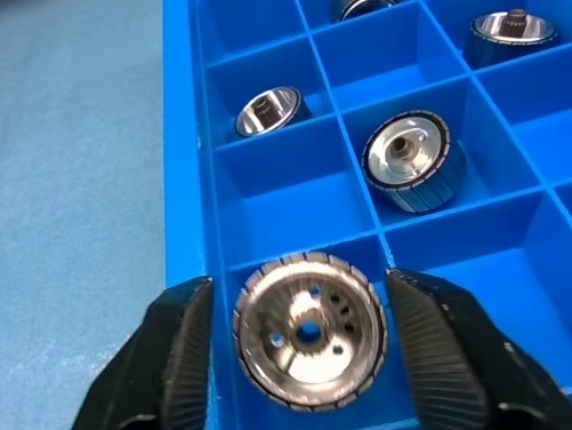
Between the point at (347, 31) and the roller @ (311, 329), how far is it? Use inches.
5.3
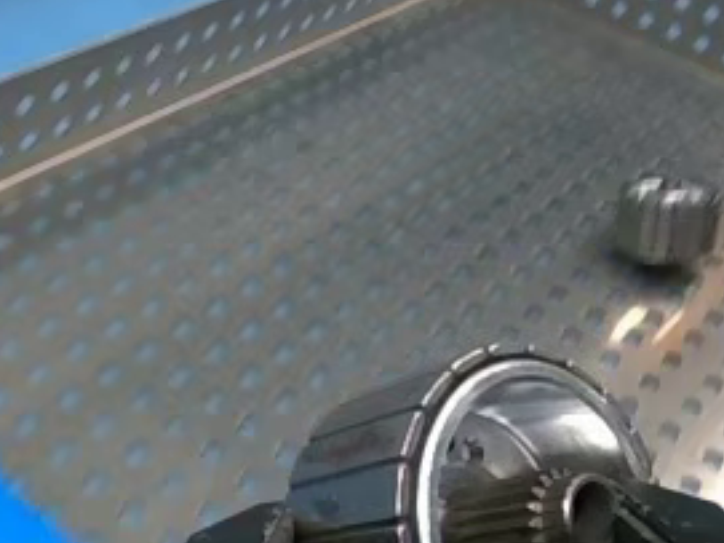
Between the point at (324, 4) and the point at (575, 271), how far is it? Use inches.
6.8
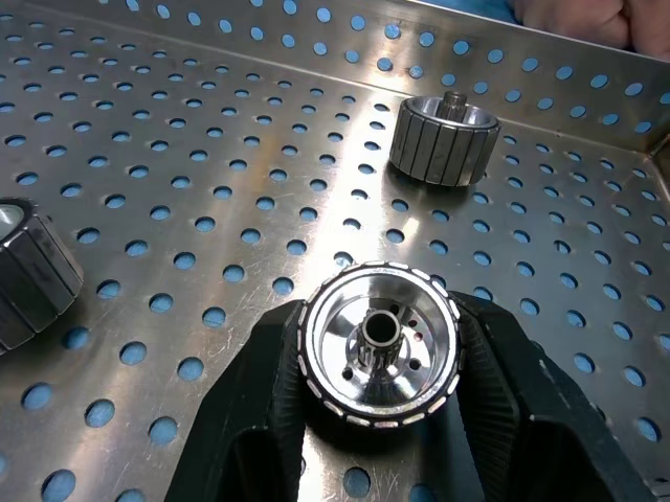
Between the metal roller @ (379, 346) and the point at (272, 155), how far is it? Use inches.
4.0
